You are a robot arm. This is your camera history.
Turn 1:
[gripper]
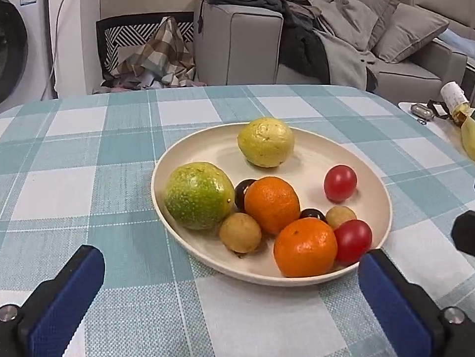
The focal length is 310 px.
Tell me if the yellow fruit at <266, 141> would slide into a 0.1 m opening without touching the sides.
yep
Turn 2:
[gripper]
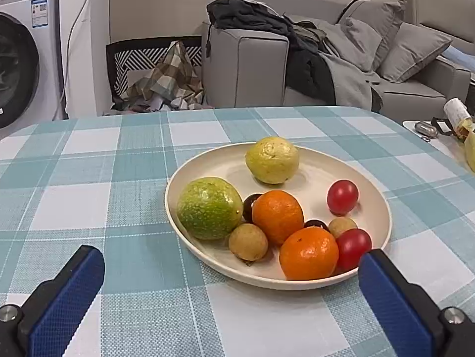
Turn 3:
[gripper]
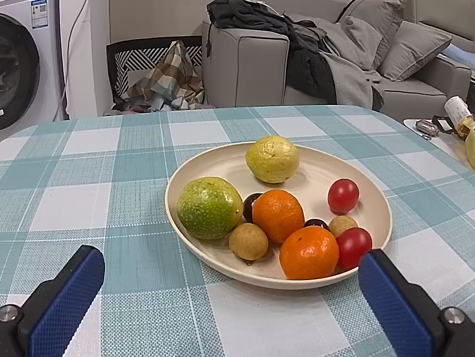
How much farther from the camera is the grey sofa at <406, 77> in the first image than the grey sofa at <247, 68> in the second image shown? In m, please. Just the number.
0.199
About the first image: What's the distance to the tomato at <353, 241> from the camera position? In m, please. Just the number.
0.183
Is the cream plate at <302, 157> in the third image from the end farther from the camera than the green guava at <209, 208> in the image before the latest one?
yep
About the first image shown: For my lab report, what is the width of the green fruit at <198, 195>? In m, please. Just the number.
0.049
